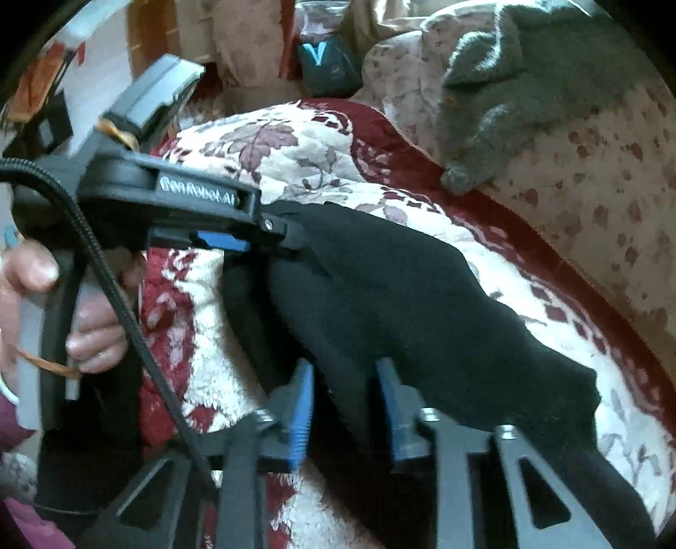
**Please estimate how far the point at [334, 116] lies from the pants at [402, 296]. No need to be exact.**
47 cm

**Which has the lower depth value, the pants at [402, 296] or the point at [182, 189]?**
the point at [182, 189]

**The point at [325, 450] and the point at [491, 232]: which one is nearer to the camera?**
the point at [325, 450]

**Does the point at [222, 327] appear closer to the camera than the point at [334, 116] in this picture?**
yes

